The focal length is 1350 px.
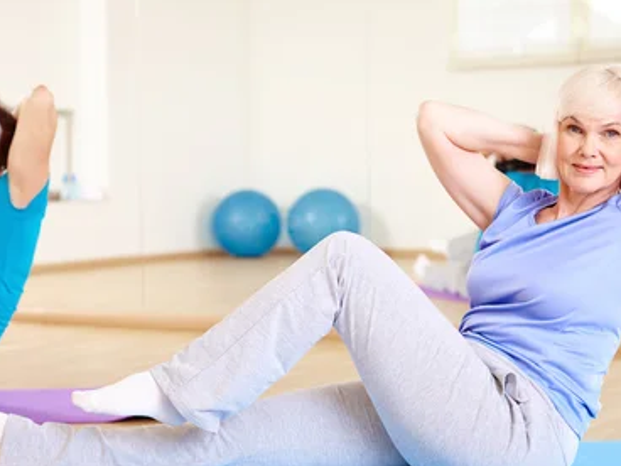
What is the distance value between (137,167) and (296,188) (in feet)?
2.82

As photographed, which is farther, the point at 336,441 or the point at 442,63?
the point at 442,63

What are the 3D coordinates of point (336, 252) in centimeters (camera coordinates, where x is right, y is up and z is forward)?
(4, -3, 232)

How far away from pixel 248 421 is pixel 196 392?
0.31 metres

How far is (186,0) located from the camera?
5.73m

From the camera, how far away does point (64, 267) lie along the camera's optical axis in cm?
671

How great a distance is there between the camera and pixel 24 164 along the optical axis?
3.36 m

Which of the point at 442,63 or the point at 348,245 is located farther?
the point at 442,63

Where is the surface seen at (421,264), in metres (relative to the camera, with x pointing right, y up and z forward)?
(0.45, -0.13, 5.49)

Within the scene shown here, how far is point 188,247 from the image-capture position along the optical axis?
19.1 feet

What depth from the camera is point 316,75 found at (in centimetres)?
551

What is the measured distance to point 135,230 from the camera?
5.98 metres

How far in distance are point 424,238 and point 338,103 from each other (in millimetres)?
651

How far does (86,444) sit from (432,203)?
9.81 feet

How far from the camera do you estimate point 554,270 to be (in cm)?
252

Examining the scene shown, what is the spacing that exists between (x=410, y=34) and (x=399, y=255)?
881 millimetres

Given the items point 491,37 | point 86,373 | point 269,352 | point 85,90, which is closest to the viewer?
point 269,352

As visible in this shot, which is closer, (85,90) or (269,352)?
(269,352)

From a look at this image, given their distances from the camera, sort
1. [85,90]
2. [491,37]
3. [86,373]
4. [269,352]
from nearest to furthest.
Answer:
[269,352], [86,373], [491,37], [85,90]

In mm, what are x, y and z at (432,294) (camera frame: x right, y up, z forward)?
(531, -268, 5873)

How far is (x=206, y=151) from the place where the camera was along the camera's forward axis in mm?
5745

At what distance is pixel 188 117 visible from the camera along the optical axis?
5.79 metres

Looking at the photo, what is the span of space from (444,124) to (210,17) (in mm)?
3053
